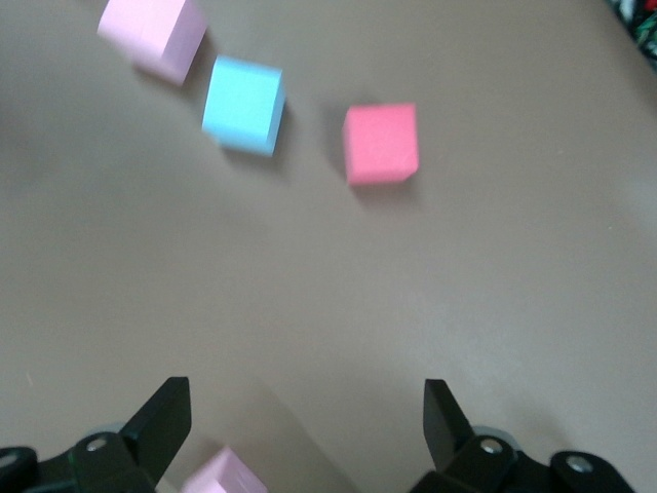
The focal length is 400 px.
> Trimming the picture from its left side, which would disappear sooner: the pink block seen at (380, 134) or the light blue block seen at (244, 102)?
the light blue block
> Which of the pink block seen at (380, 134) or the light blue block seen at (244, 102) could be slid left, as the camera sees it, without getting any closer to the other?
the light blue block
